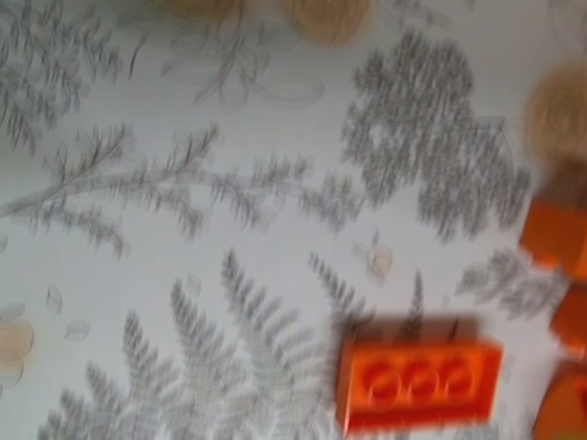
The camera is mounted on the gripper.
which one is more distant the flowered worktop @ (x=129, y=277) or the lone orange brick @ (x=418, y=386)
Of the pair the flowered worktop @ (x=129, y=277) and the lone orange brick @ (x=418, y=386), the one farther out is the lone orange brick.
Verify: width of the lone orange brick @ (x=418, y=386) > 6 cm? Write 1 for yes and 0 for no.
0
